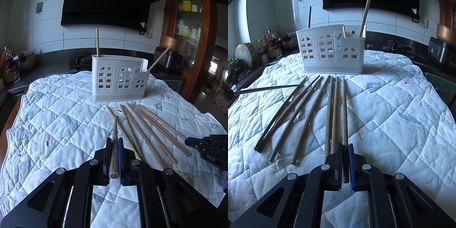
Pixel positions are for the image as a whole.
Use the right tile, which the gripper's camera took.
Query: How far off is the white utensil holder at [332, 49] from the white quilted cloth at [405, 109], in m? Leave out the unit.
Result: 0.225
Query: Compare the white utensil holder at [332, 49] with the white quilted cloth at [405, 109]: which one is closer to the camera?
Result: white quilted cloth
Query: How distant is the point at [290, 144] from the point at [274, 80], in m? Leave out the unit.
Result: 0.290
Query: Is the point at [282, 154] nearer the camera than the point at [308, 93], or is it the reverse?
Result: point at [282, 154]
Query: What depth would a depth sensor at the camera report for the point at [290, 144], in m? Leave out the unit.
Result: 0.145
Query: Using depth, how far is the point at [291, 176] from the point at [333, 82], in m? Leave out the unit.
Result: 0.236
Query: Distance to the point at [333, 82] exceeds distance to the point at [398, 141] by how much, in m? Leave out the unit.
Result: 0.120
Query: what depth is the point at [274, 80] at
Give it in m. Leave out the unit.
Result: 0.318
